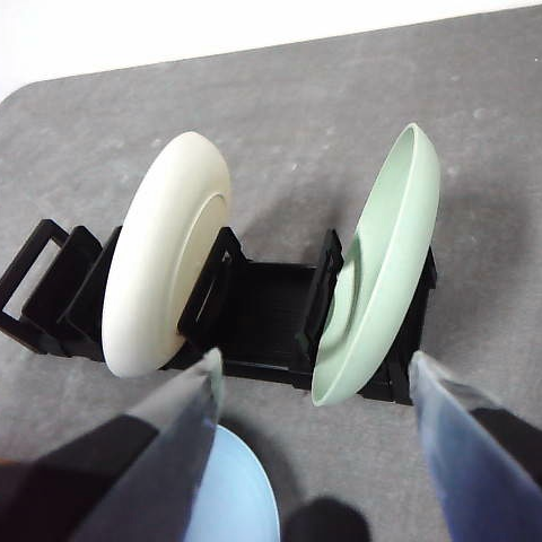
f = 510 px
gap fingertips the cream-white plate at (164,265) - 221 mm
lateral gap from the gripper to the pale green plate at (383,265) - right by 33 mm
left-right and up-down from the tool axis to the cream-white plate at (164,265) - left by 99 mm, down by 45 mm
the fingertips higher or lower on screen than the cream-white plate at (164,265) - lower
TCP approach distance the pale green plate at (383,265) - 122 mm
